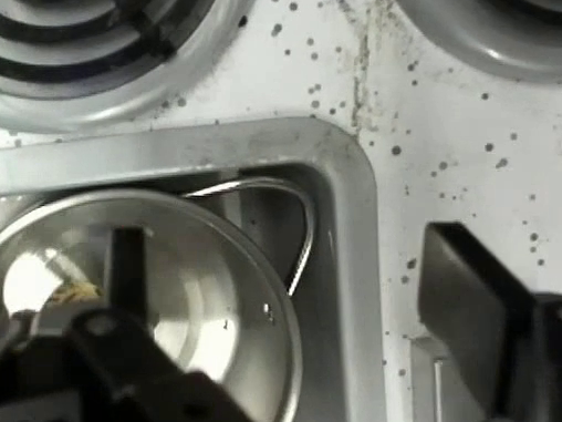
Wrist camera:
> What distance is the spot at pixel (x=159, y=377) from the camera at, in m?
approximately 0.102 metres
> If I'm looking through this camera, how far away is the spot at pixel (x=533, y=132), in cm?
approximately 29.0 centimetres
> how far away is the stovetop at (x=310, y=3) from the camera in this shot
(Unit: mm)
approximately 260 millimetres
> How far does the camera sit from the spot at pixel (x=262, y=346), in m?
approximately 0.272 metres
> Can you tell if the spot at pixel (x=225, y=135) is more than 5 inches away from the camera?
yes
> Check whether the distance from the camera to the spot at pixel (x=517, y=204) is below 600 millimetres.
yes
